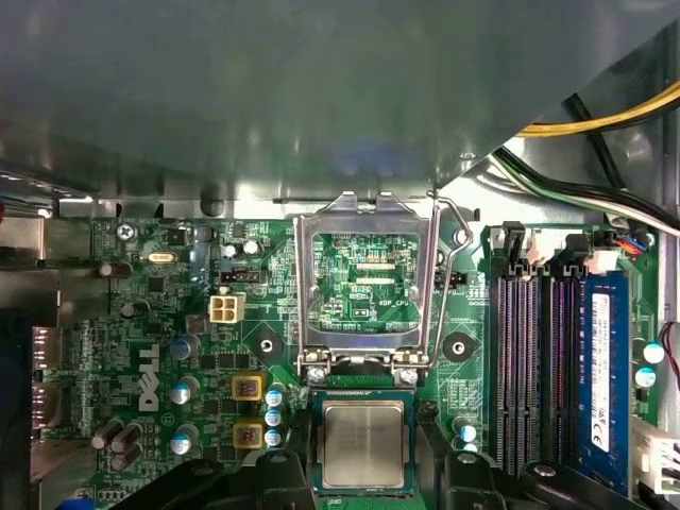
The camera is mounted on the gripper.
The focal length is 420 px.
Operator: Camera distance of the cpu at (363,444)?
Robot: ~15.3 cm
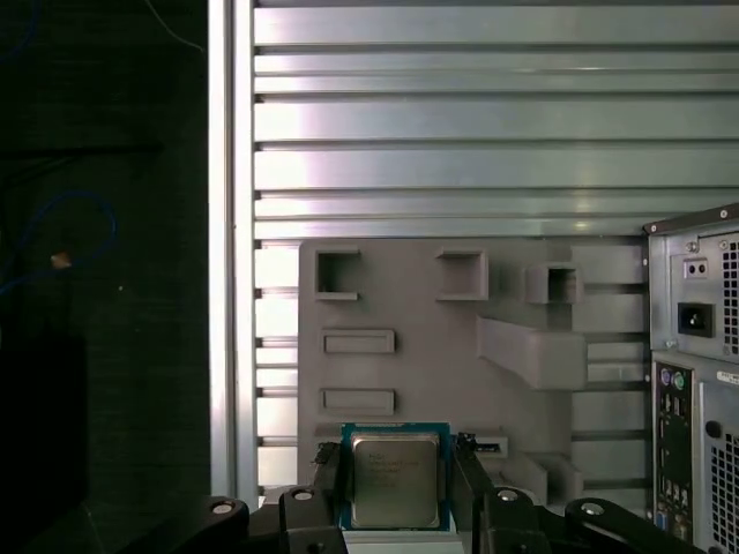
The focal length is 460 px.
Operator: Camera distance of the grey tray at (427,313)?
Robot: ~36.3 cm
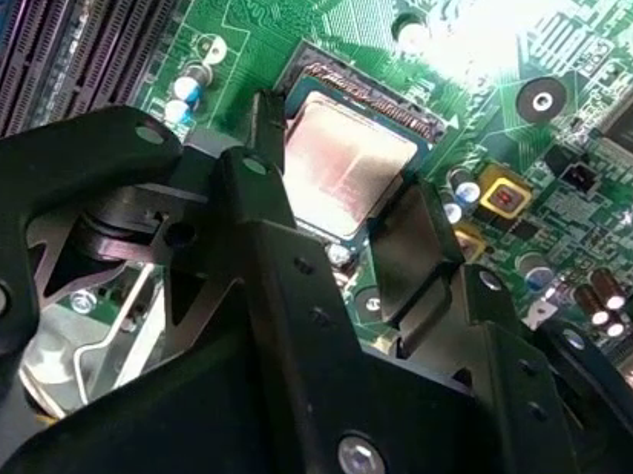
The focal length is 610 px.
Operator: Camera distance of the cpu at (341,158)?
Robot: ~15.3 cm
